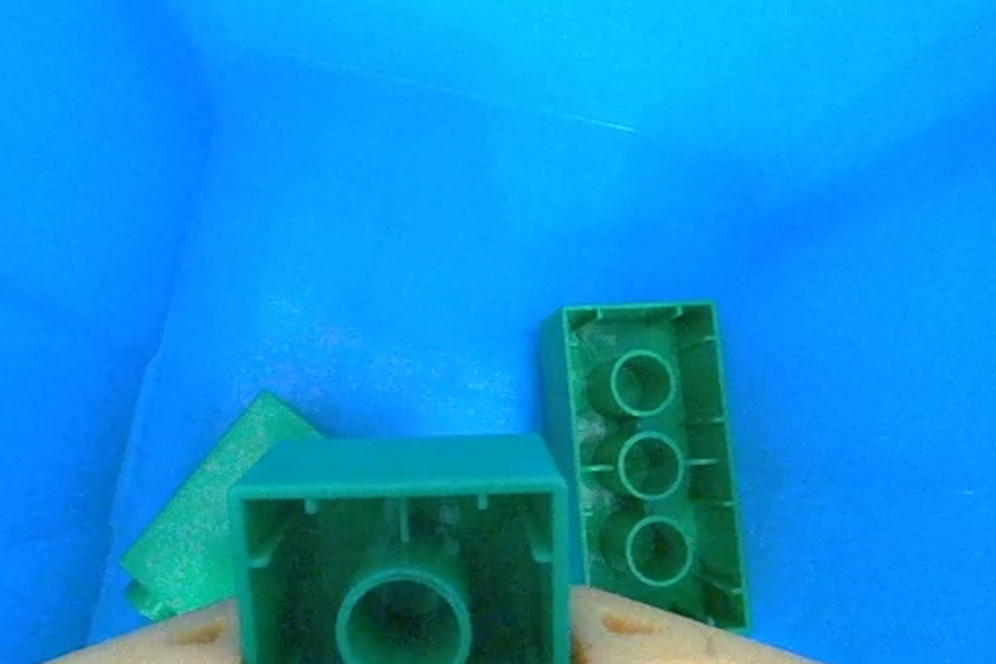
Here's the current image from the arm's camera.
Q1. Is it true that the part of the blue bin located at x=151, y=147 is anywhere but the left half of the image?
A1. no

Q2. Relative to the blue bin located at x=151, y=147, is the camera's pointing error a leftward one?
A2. no

